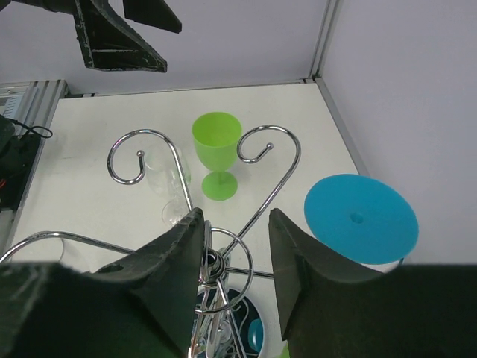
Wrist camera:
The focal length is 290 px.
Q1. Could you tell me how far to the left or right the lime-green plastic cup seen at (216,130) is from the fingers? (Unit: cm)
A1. 4.1 centimeters left

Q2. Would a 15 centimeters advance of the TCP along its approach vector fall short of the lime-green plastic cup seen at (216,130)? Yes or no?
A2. Yes

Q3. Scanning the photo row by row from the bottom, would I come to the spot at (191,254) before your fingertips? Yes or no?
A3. Yes

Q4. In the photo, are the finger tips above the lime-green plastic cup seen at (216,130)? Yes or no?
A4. No

